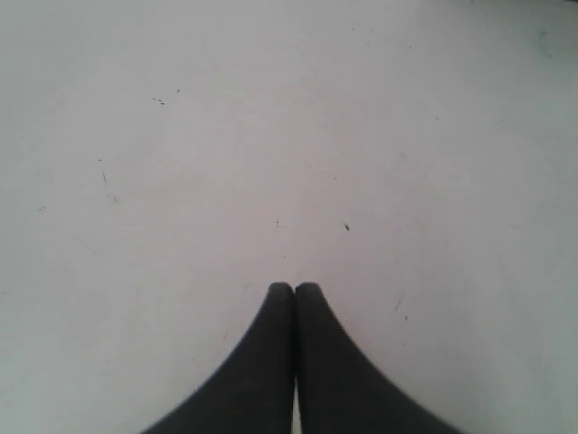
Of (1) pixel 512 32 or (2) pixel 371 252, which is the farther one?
(1) pixel 512 32

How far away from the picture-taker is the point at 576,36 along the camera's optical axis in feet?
1.329

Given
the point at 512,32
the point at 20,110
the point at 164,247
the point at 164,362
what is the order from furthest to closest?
1. the point at 512,32
2. the point at 20,110
3. the point at 164,247
4. the point at 164,362

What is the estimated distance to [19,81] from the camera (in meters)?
0.274

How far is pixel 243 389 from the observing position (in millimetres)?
72

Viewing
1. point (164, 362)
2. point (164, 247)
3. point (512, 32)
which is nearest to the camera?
point (164, 362)

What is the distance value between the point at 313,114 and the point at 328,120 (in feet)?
0.034

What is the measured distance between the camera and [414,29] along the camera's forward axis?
0.372 m

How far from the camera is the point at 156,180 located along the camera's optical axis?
0.250m

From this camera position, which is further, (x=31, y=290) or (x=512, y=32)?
(x=512, y=32)

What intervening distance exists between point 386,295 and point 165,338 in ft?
0.358

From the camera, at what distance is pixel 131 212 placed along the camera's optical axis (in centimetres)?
23.8

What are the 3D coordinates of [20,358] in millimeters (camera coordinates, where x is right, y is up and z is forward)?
(-113, -59, 194)

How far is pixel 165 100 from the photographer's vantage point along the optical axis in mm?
284

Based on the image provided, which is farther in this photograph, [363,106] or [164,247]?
[363,106]

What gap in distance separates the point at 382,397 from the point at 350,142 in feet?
0.766

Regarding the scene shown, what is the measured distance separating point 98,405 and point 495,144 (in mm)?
280

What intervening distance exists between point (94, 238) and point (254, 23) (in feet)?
0.692

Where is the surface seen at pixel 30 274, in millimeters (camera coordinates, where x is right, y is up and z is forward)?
(-121, -27, 213)

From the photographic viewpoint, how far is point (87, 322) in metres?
0.206

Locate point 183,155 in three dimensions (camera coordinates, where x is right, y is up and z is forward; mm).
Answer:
(-62, 36, 262)

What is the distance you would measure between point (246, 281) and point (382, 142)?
135 millimetres

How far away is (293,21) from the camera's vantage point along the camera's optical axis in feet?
1.159
